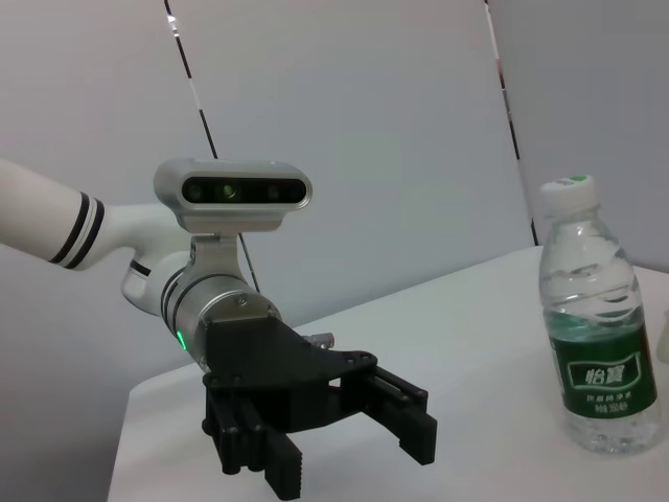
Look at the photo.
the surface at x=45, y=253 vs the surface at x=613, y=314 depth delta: 11.7 cm
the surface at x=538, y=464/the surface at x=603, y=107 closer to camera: The surface at x=538, y=464
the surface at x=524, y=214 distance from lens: 91.5 cm
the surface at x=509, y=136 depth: 88.8 cm
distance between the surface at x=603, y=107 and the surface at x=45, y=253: 58.2 cm
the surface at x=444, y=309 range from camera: 77.7 cm
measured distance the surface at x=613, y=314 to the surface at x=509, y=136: 54.6 cm
